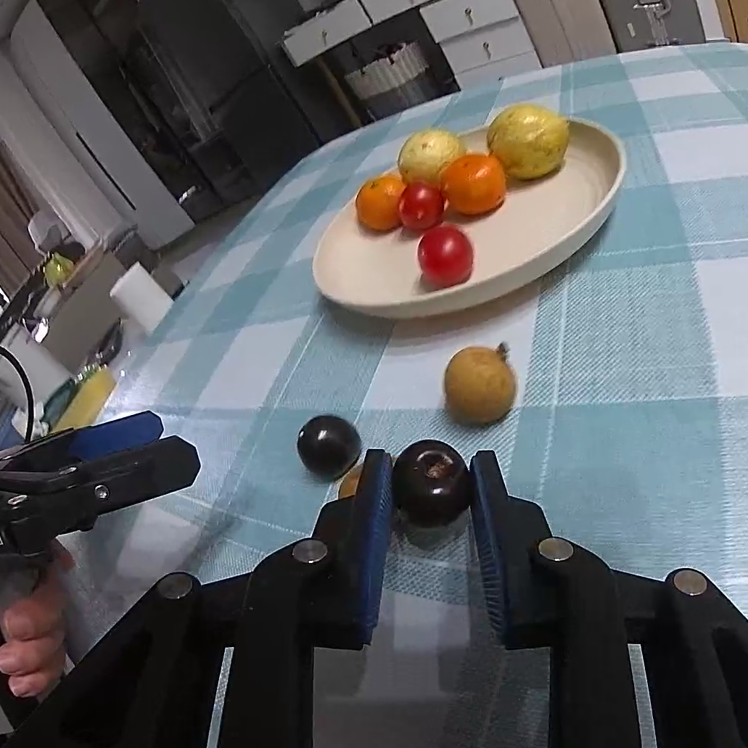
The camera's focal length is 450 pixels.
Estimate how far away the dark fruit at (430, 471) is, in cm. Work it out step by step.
Physical size ≈ 2.4 cm
Endpoints: (427, 440), (436, 527)
Size in the image = √((436 - 427)² + (527 - 440)²) = 87 px
Depth = focal length · physical size / size in the image = 450 · 2.4 / 87 = 12.4 cm
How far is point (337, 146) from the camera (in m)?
0.58
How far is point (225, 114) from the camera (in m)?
1.82
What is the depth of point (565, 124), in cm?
23.7
